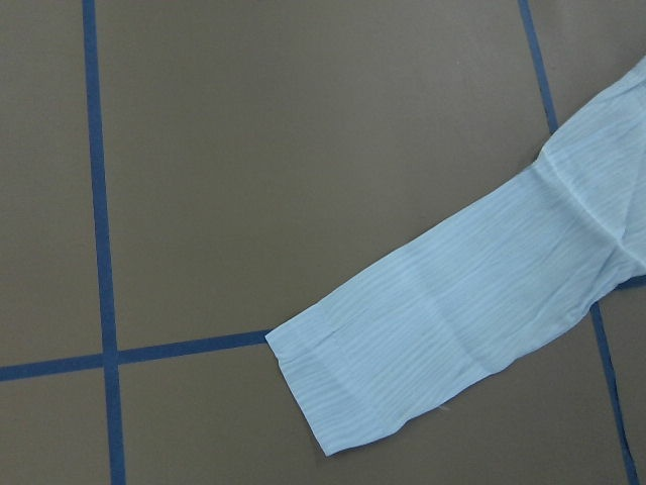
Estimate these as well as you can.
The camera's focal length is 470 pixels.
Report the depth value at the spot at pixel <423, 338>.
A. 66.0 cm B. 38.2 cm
B. 38.2 cm
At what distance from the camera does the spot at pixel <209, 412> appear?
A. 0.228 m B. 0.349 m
B. 0.349 m
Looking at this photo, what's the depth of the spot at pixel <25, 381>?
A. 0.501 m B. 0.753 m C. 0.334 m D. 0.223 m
C. 0.334 m
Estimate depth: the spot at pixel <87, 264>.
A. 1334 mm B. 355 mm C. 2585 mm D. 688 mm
B. 355 mm
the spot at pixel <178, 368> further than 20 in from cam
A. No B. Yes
A. No
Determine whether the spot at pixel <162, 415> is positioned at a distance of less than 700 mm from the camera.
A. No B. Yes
B. Yes
